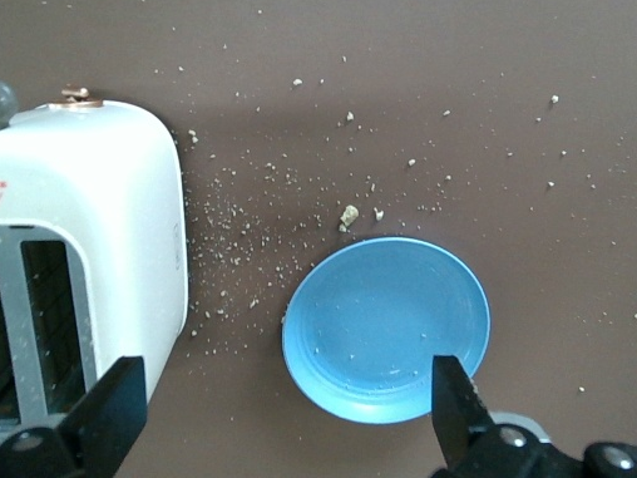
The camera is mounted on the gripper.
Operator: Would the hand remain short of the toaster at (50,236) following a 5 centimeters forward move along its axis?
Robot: Yes.
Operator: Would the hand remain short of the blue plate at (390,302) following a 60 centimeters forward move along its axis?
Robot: No.
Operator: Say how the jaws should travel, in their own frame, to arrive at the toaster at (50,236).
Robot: Left 14.2 centimeters, up 2.2 centimeters, forward 11.0 centimeters.
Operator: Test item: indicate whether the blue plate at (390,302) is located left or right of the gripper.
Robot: Right.
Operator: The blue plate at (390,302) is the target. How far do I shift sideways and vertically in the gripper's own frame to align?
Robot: Right 7.7 centimeters, down 8.1 centimeters.
